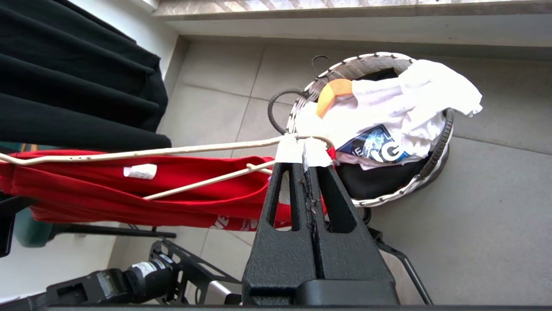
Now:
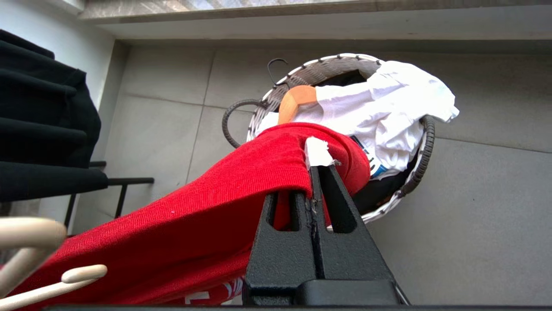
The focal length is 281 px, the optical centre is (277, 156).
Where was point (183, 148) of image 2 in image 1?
[229, 134]
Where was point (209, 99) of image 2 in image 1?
[255, 92]
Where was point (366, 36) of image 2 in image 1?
[406, 40]
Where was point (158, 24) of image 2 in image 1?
[218, 22]
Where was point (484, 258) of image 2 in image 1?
[506, 258]
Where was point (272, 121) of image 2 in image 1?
[310, 110]
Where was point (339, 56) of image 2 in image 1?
[376, 54]
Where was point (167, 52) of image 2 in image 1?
[222, 48]
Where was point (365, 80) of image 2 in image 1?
[396, 76]
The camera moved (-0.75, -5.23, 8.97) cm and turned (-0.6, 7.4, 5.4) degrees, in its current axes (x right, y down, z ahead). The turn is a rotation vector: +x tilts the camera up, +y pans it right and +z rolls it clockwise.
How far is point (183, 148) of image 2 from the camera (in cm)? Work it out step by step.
Same point in image 1: (229, 134)
Lens distortion: small
Corrected for the turn = (229, 134) rotated by (0.6, -7.4, -5.4) degrees = (188, 137)
Parallax in y = 137 - 148 = -11 px
Pixels from centre = 137 - 156 = -19 px
Depth = (focal length × move down - pixels from centre × move ahead) / parallax = (281 × (-5.23) - (-19) × 8.97) / (-11) = (-1469.63 - (-170.43)) / (-11) = -1299.2 / (-11) = 118.1 cm
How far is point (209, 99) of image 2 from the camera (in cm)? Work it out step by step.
Same point in image 1: (255, 92)
Lens distortion: small
Corrected for the turn = (255, 92) rotated by (0.6, -7.4, -5.4) degrees = (212, 92)
Parallax in y = 92 - 99 = -7 px, too small to triangulate
Estimated depth ≈ 116.0 cm
